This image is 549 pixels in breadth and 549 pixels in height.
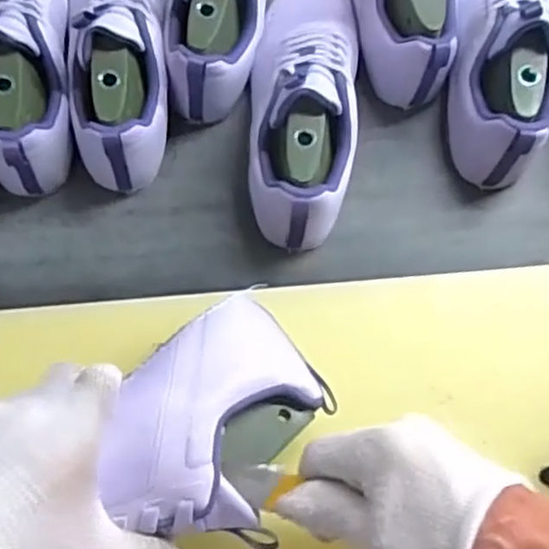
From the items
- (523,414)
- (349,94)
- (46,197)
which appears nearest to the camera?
(523,414)

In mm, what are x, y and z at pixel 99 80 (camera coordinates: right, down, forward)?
(-128, -142, 506)

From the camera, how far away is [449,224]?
57.0 centimetres

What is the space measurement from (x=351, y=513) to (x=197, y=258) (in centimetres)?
26.6

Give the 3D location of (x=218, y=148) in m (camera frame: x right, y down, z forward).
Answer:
(-0.048, -0.108, 0.593)

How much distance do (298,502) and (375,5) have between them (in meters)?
0.410

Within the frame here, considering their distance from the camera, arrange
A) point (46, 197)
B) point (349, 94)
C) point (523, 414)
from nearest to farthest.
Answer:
point (523, 414), point (349, 94), point (46, 197)

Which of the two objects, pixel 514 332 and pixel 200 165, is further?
pixel 200 165

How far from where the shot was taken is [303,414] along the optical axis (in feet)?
1.333

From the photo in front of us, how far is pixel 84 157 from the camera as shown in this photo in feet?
1.846

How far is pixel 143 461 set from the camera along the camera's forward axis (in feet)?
1.158

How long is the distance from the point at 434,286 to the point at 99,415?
0.810ft

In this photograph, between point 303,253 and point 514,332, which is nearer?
point 514,332

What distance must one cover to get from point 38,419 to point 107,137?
0.228 meters

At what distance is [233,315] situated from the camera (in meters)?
0.403

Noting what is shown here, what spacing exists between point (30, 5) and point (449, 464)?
1.522ft

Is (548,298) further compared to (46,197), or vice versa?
(46,197)

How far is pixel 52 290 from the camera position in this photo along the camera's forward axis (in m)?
0.528

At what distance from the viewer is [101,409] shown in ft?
1.161

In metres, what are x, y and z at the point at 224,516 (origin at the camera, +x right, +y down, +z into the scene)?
(-0.026, 0.125, 0.358)

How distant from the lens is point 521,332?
46.6 cm

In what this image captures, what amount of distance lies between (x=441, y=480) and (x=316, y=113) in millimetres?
281

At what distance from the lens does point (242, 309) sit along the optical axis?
0.408 metres
